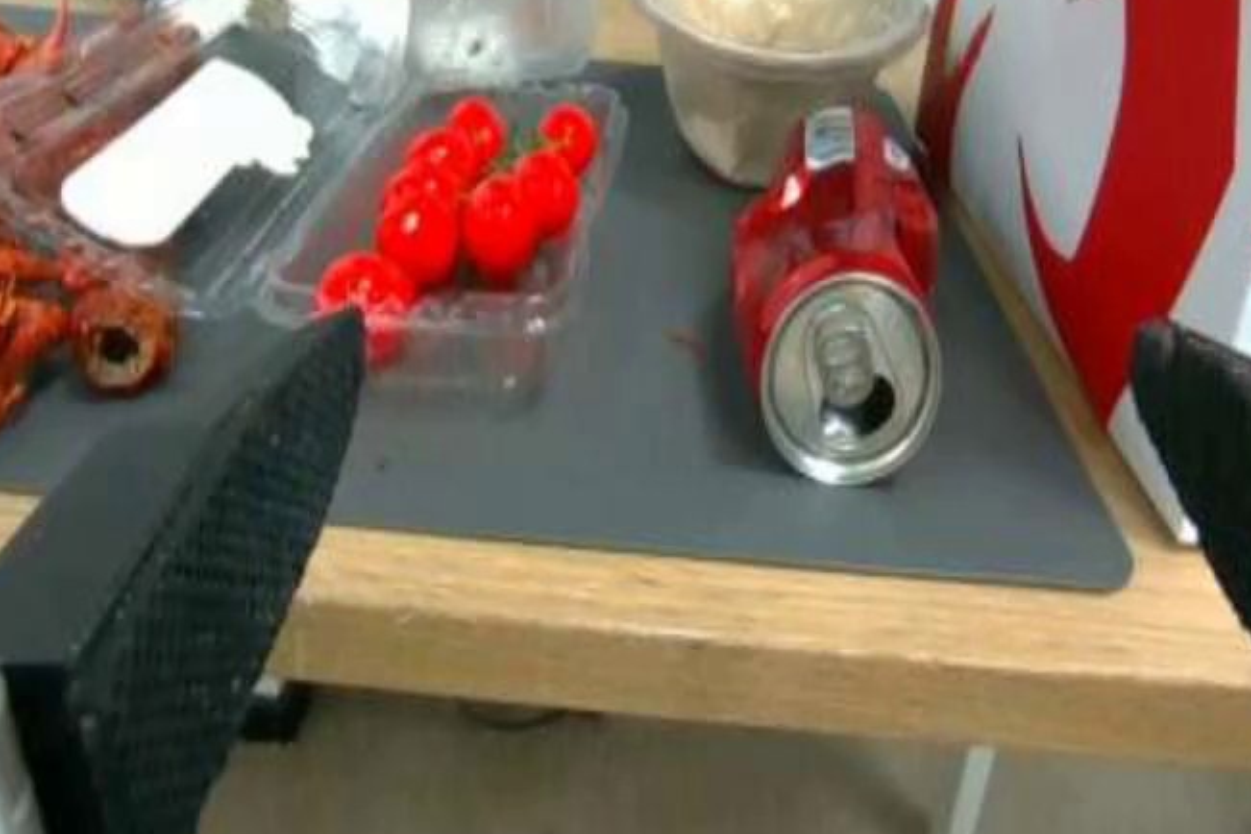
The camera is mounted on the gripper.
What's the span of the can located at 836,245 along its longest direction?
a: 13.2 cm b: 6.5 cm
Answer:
a
